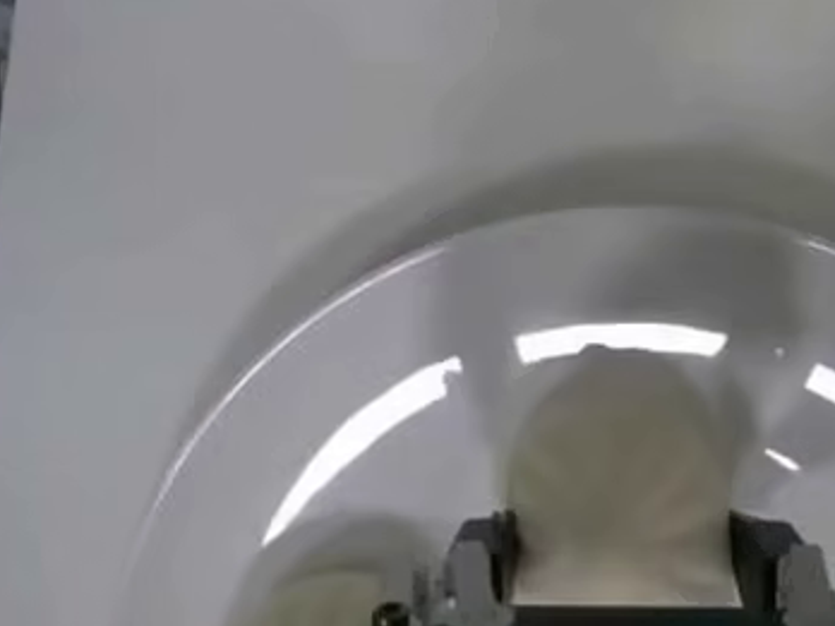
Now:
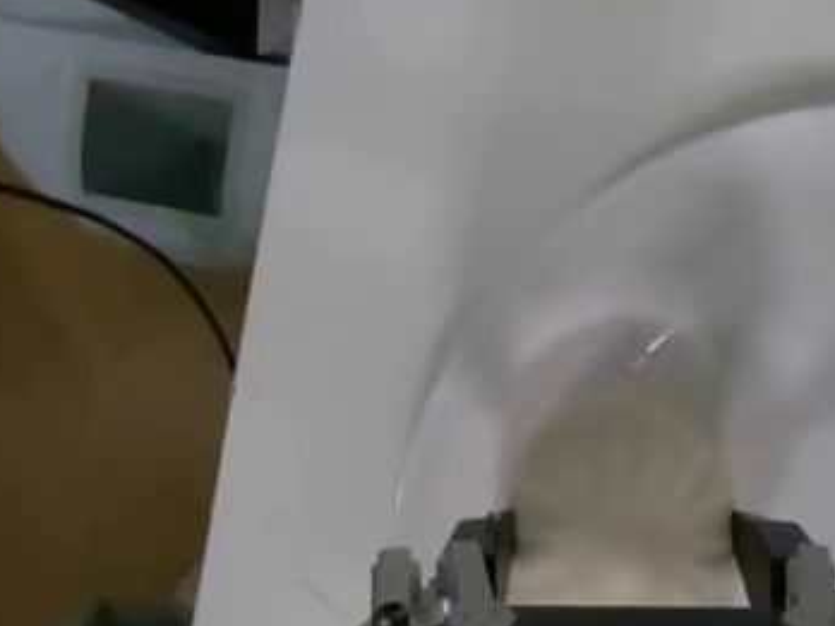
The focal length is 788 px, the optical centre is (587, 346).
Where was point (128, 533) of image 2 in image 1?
hidden
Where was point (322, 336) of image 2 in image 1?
[53, 434]
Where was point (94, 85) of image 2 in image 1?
out of view
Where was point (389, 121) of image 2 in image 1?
[120, 194]
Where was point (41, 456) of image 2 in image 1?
out of view
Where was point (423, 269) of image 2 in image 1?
[162, 363]
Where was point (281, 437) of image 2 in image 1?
[12, 543]
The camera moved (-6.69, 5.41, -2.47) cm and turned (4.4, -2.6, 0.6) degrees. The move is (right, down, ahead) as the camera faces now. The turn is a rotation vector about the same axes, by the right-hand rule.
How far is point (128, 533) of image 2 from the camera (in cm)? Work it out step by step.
In image 1: hidden, so can't triangulate
Depth ≈ 108.8 cm
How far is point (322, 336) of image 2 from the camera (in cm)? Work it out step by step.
In image 1: (53, 434)
Lens distortion: small
Without the rotation = (53, 434) rotated by (-4.4, 2.6, -0.6) degrees = (99, 498)
Disparity in x = 99 - 322 = -223 px
Pixels from centre = 99 - 587 = -488 px
Depth = (focal length × move right - pixels from centre × move ahead) / disparity = (788 × (-6.69) - (-488) × (-2.47)) / (-223) = (-5271.72 - 1205.36) / (-223) = -6477.08 / (-223) = 29.0 cm
